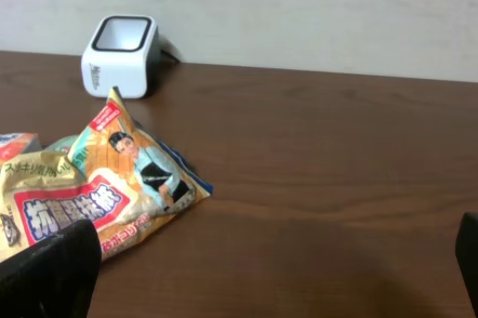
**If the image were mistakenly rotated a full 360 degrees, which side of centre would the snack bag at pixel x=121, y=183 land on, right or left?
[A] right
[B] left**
[B] left

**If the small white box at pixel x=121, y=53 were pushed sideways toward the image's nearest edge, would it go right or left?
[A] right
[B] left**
[B] left

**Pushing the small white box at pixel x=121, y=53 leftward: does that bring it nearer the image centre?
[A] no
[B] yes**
[A] no

